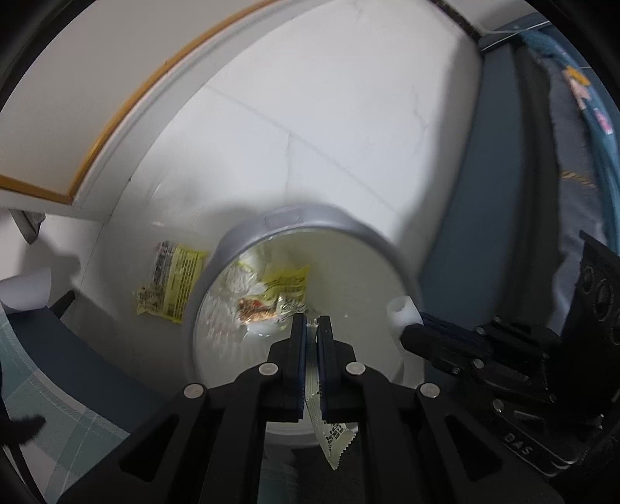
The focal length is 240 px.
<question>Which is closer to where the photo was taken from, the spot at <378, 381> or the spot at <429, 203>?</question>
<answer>the spot at <378, 381></answer>
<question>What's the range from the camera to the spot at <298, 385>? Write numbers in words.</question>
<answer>seventy-four millimetres</answer>
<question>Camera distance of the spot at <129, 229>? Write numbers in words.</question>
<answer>three hundred five millimetres</answer>
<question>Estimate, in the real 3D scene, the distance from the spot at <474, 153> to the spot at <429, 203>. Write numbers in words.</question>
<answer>two hundred twenty millimetres</answer>
